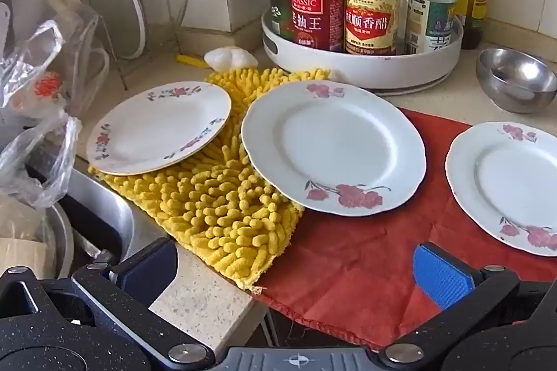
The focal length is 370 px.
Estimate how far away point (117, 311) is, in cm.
7.1
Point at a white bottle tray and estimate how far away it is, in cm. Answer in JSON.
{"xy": [382, 74], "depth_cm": 41.5}
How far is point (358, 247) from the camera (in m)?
0.277
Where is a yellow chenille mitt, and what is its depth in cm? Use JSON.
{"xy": [210, 201], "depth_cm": 29.9}
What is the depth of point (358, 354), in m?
0.060
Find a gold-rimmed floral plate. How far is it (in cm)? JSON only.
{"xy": [336, 148], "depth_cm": 34.6}
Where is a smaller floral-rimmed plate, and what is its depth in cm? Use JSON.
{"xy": [166, 123], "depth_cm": 39.6}
